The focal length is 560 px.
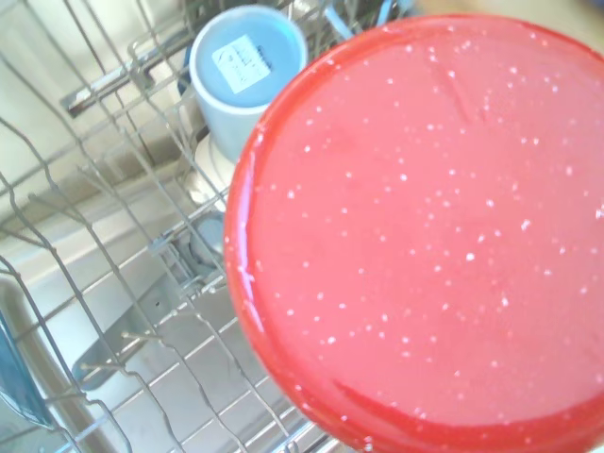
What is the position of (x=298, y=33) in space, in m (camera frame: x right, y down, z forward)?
(-0.007, -0.120, 0.347)

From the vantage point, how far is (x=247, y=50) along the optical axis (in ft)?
1.160

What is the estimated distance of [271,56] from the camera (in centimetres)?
35.3

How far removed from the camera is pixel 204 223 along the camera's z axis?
0.436 meters

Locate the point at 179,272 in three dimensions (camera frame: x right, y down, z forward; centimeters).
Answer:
(-10.3, 3.3, 44.6)

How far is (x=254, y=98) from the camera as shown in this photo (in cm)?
34.8

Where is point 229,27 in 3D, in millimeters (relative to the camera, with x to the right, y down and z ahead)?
(-50, -126, 355)

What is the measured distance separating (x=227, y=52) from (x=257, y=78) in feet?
0.081

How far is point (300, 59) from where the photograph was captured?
0.347m

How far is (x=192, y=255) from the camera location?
43.7 centimetres

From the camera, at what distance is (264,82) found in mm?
351

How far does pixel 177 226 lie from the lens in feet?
1.436

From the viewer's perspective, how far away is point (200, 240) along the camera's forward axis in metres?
0.426
